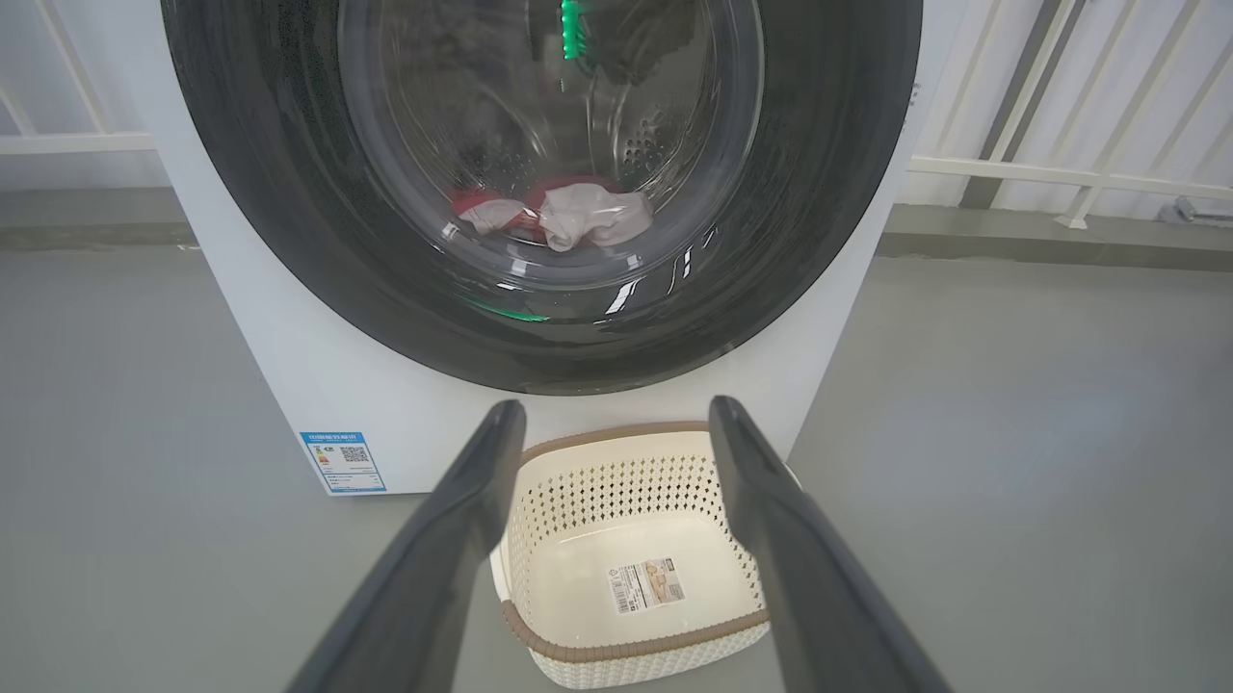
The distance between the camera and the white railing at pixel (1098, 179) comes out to 130.0 cm.
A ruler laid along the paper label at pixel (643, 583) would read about 8.3 cm.
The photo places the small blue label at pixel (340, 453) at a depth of 55.1 cm.
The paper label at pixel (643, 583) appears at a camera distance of 55.6 cm.
